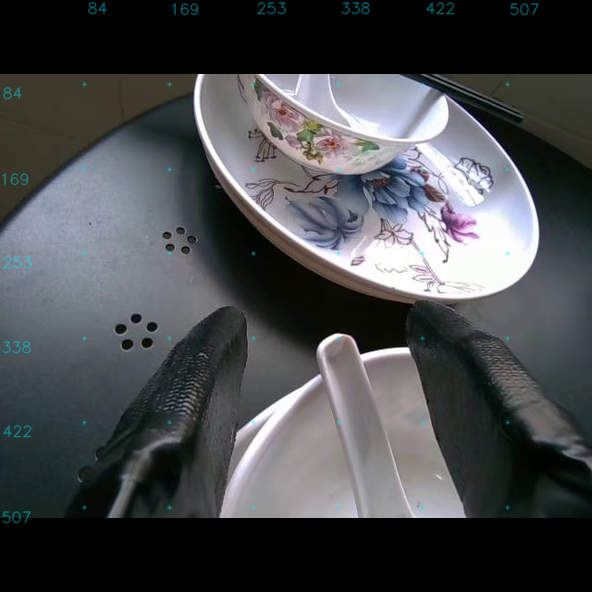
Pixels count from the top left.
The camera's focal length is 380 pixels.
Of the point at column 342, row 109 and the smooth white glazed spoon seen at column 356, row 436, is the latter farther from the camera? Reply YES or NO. NO
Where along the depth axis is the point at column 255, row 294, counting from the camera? The point at column 255, row 294 is at a depth of 7.1 inches.
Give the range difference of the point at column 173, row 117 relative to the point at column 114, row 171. Relative to the point at column 114, row 171, the point at column 173, row 117 is further back by 1.4 inches.
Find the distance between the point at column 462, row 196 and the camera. Looking through the camera, the point at column 462, row 196 is about 10.5 inches away.
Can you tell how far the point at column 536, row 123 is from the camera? Looking through the camera, the point at column 536, row 123 is about 16.4 inches away.
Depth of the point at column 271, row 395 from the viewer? The z-distance from the camera to the point at column 271, row 395 is 6.1 inches.
